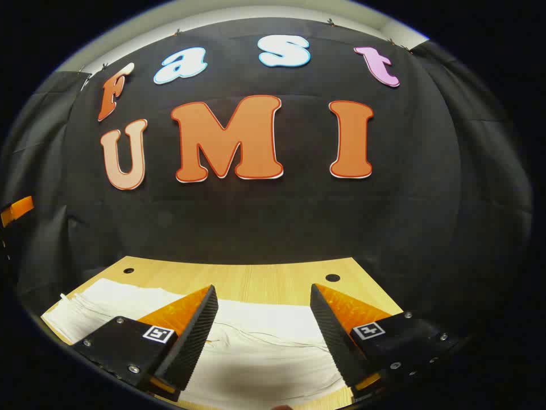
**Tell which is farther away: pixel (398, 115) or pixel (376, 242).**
Pixel (376, 242).

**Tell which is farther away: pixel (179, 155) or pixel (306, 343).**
Pixel (179, 155).

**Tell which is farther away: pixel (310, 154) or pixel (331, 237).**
Pixel (331, 237).

